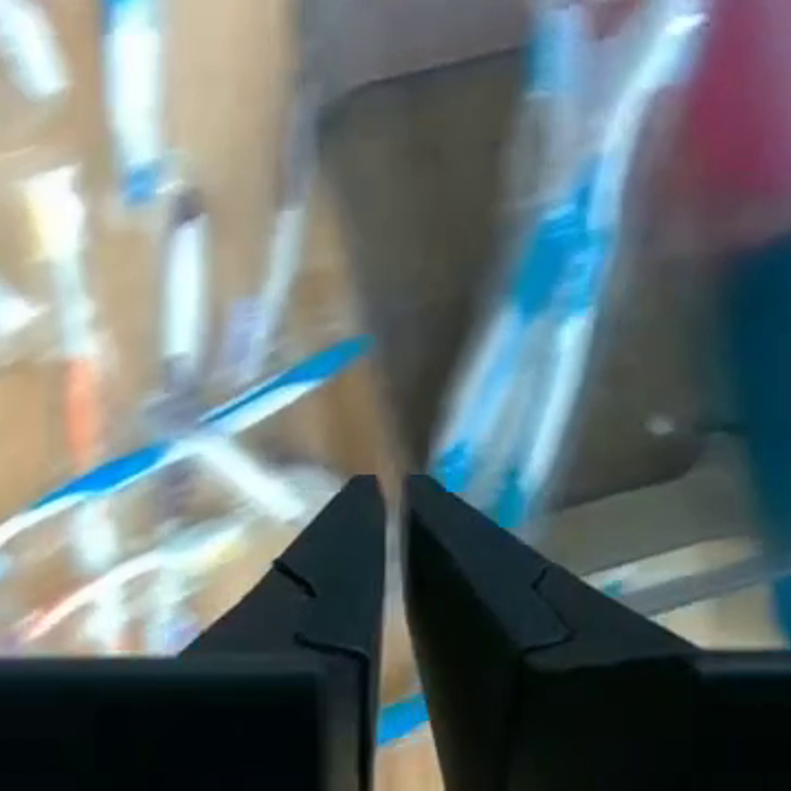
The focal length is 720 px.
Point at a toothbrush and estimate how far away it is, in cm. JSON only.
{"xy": [132, 42], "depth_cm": 25.4}
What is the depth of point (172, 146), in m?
0.26
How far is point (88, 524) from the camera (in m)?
0.26
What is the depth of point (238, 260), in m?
0.26
